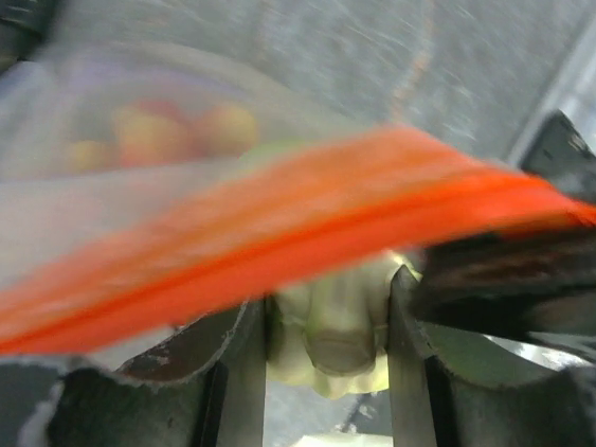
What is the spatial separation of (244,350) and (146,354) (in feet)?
0.057

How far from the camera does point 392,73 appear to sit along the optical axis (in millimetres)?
348

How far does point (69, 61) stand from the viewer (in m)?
0.261

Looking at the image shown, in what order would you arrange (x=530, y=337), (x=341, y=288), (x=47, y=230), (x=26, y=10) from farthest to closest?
(x=47, y=230), (x=26, y=10), (x=341, y=288), (x=530, y=337)

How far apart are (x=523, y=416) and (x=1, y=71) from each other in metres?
0.283

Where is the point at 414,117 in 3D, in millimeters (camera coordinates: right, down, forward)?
(93, -85, 355)

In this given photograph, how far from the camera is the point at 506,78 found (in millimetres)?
398

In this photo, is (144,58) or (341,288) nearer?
(341,288)

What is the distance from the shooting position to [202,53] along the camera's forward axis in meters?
0.290

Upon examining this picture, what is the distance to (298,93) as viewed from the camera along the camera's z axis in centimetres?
31.6

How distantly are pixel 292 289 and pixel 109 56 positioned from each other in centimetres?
21.2

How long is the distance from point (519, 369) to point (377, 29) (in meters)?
0.328

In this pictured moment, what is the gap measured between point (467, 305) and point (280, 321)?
75mm

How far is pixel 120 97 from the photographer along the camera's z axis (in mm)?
268

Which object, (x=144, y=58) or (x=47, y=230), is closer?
(x=47, y=230)

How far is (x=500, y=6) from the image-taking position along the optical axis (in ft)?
1.299

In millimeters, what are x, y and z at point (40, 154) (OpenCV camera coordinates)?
(-137, -37, 255)

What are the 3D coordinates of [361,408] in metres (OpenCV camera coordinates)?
(0.047, 0.135, 0.333)

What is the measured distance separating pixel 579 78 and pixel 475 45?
14.5 cm

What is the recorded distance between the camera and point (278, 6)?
311 mm

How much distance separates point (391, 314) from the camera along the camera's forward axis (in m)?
0.121

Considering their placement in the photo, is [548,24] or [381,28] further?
[548,24]

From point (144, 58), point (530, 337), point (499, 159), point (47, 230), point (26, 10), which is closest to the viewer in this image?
point (530, 337)
